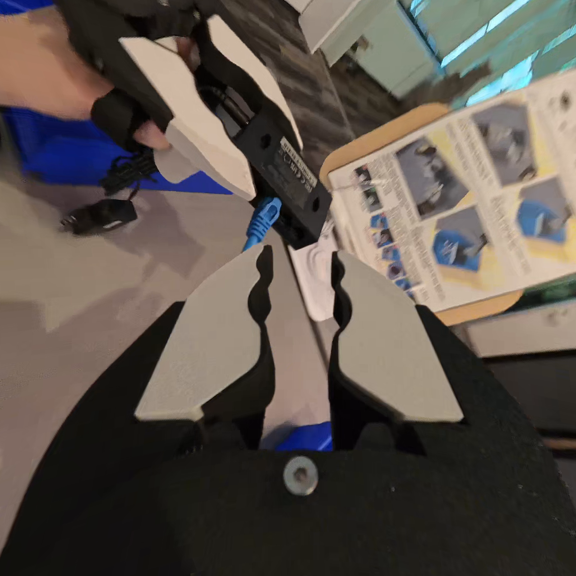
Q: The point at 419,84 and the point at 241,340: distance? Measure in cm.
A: 595.9
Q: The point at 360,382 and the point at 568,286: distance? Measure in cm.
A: 503.0
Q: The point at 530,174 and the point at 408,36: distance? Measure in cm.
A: 454.8
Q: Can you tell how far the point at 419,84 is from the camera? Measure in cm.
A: 446.5
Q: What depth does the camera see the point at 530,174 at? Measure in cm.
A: 39.9
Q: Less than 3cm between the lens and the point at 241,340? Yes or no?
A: No.
